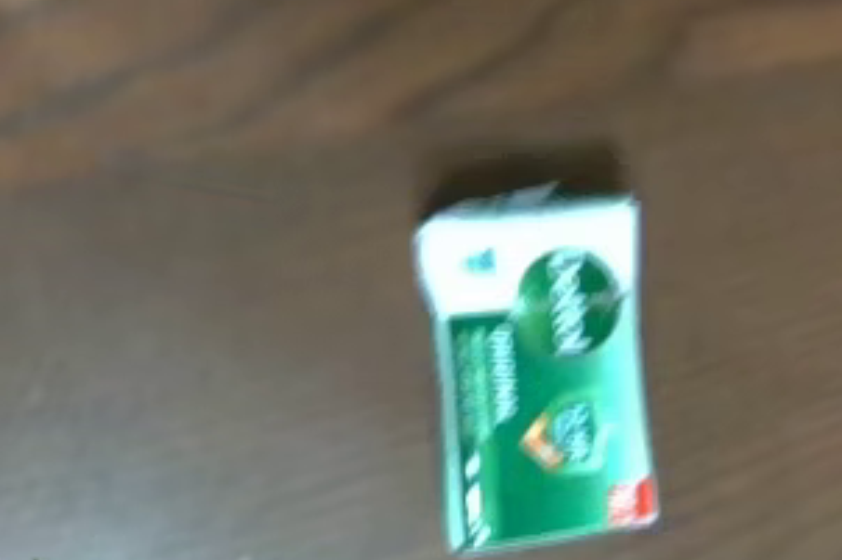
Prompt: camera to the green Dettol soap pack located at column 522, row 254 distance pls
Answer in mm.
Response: Maybe 225 millimetres.

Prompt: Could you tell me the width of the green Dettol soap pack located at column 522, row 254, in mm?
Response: About 51 millimetres, judging by the image.

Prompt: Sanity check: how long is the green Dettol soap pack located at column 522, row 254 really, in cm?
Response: Probably 9.0 centimetres.

